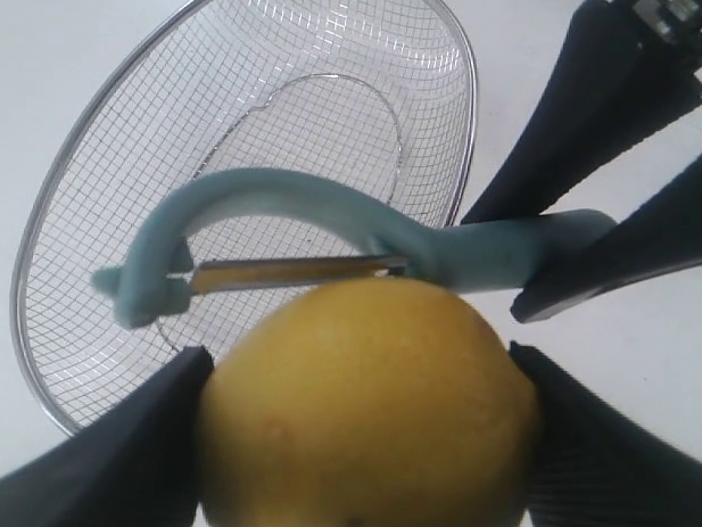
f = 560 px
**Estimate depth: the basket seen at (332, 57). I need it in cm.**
about 37.0 cm

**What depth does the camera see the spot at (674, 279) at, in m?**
about 0.321 m

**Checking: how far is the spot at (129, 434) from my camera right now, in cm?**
about 8.3 cm

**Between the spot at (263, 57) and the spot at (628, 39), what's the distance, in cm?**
about 28.0 cm

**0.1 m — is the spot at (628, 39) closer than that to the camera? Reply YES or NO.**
NO

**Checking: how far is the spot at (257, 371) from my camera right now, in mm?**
about 93 mm

